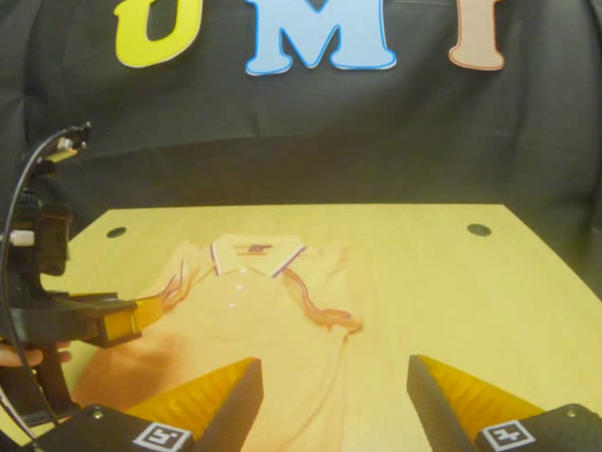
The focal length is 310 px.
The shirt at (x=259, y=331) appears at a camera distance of 0.37 meters.
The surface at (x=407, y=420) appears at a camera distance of 0.24 meters.
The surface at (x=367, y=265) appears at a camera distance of 0.49 meters.
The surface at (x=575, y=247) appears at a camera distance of 0.58 meters.
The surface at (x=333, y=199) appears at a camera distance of 0.75 meters.
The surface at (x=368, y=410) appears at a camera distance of 0.25 meters.
